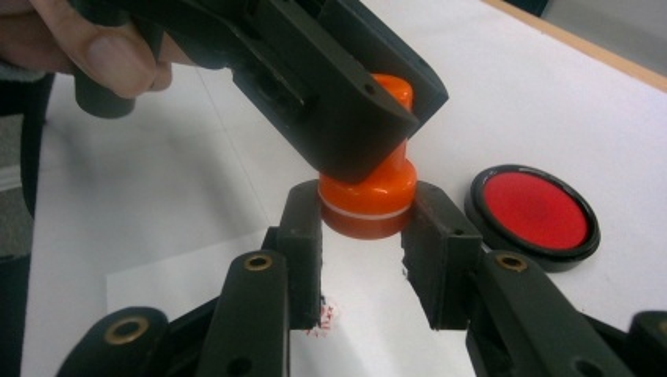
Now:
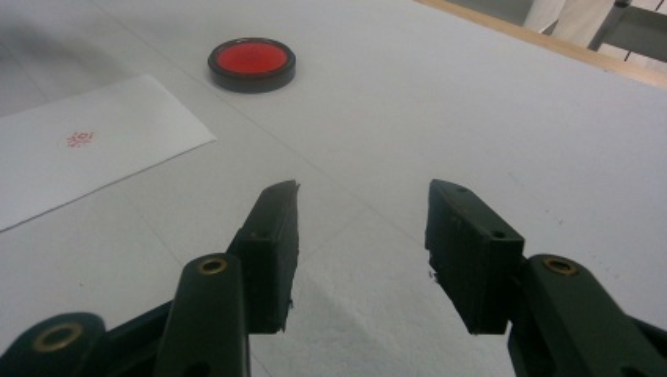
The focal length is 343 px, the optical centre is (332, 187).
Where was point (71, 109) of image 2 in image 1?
hidden
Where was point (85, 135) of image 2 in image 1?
[321, 310]
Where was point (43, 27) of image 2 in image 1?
hidden
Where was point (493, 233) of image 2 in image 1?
on the gripper
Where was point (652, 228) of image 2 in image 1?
out of view
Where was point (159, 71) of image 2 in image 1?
hidden
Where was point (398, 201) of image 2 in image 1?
out of view
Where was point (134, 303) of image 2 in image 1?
out of view
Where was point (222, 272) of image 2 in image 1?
on the gripper
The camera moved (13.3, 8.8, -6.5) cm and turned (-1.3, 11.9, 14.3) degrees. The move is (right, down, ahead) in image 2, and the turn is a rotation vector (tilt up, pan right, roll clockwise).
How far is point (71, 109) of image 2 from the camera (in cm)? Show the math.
In image 1: hidden, so can't triangulate
Depth by eye ≈ 23.3 cm
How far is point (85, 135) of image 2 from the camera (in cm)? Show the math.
In image 1: (321, 310)
Lens distortion: small
Corrected for the turn = (321, 310) rotated by (1.3, -11.9, -14.3) degrees = (280, 311)
Shift in x = 280 - 85 = 195 px
Pixels from centre = 280 - 332 = -52 px
Depth = (focal length · move right - pixels from centre · move ahead) / shift = (343 · 13.3 - (-52) · (-6.5)) / 195 = (4561.9 - 338) / 195 = 4223.9 / 195 = 21.7 cm
